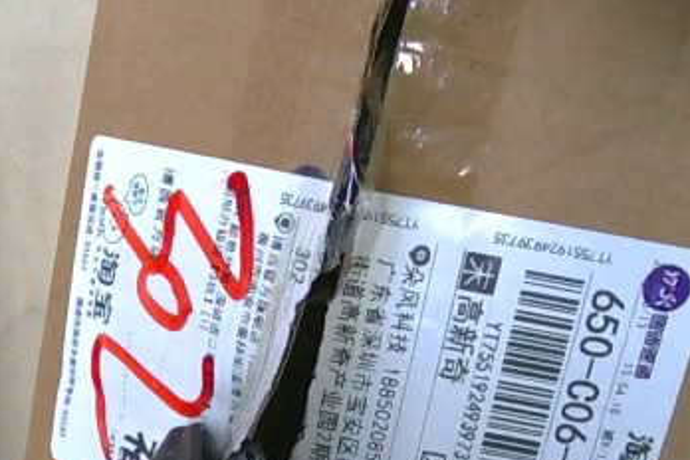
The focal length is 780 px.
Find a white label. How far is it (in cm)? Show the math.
Location: (506, 355)
Edge pixels: (319, 364), (659, 451)
Size in the image = sqrt((659 - 319)^2 + (451 - 364)^2) = 351 px
Real size: about 6.6 cm
Distance = focal length * real size / size in the image = 780 * 6.6 / 351 = 14.7 cm
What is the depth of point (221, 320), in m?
0.150
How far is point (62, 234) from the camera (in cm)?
15.9
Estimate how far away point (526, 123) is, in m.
0.136
